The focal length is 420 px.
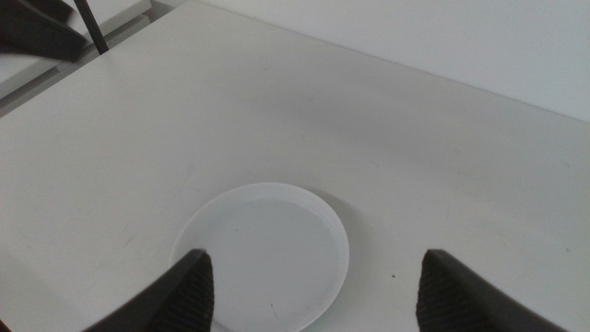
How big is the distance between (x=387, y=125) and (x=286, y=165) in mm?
149

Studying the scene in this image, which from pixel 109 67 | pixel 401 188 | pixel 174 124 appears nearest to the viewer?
pixel 401 188

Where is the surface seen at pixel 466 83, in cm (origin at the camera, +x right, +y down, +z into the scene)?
(25.3, -12.1, 62.1)

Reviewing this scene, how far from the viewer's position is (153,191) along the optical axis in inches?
21.25

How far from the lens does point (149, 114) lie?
0.631 metres

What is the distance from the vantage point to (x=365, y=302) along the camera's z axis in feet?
1.373

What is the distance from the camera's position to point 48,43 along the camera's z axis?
1.011 ft

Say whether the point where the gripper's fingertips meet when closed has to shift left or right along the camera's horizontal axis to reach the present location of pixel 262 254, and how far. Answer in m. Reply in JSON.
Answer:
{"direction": "left", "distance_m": 0.043}

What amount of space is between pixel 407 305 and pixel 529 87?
14.40 inches

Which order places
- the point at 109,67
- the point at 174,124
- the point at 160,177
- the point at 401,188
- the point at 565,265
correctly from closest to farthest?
the point at 565,265 < the point at 401,188 < the point at 160,177 < the point at 174,124 < the point at 109,67

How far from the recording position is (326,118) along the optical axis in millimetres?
583

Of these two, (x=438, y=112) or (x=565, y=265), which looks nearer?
(x=565, y=265)

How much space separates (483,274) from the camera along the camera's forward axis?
42.7cm

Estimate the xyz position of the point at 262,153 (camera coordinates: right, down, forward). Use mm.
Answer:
(-44, -15, 558)

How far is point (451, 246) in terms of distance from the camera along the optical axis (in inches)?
17.70

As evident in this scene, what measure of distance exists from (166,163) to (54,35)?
275mm

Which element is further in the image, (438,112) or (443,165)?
(438,112)

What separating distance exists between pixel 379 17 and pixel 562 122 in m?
0.297

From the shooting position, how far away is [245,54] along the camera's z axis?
0.693 m

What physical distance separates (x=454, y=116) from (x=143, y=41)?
0.548 metres

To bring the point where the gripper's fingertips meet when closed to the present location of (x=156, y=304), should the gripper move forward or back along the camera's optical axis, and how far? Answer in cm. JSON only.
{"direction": "back", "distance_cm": 3.5}

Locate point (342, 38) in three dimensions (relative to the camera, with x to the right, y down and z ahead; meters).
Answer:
(0.079, -0.214, 0.705)

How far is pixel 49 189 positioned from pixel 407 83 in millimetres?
518

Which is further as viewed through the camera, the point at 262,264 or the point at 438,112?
the point at 438,112

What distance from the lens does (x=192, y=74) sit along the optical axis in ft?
2.225

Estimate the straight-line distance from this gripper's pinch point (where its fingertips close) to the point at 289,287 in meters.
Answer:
0.326

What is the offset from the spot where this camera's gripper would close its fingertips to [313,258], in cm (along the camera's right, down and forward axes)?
(1.3, 6.9, 33.0)
